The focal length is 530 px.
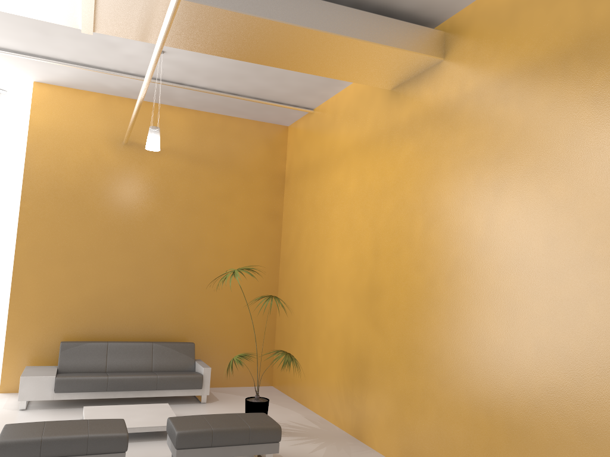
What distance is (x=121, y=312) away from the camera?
26.4ft

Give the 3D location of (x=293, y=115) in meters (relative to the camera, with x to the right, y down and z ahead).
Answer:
(-0.18, -1.86, 8.72)

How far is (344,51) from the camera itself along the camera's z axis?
5.17m

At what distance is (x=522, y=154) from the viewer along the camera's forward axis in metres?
4.21

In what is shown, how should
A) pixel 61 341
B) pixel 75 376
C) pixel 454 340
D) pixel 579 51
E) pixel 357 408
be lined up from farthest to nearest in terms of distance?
1. pixel 61 341
2. pixel 75 376
3. pixel 357 408
4. pixel 454 340
5. pixel 579 51

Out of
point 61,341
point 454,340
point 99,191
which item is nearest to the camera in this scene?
point 454,340

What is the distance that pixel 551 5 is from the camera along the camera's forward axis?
160 inches

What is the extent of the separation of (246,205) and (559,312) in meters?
5.98

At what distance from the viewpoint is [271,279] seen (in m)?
9.03

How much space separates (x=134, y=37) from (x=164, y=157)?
357 centimetres

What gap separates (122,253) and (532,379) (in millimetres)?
6189

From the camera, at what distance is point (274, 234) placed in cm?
910

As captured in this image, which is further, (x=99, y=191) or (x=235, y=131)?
(x=235, y=131)

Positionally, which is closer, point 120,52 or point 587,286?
point 587,286

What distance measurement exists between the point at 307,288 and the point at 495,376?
3.96 m

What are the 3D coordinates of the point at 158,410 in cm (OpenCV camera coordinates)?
(-177, 220, 638)

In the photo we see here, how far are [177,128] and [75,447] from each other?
5426 mm

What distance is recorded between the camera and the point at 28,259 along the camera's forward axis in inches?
300

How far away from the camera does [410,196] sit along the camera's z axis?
221 inches

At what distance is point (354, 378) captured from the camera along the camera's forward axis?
20.9ft

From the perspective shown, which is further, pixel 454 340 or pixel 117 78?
pixel 117 78

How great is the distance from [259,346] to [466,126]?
543 cm

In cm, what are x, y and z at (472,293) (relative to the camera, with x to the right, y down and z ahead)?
(146, 57, 460)
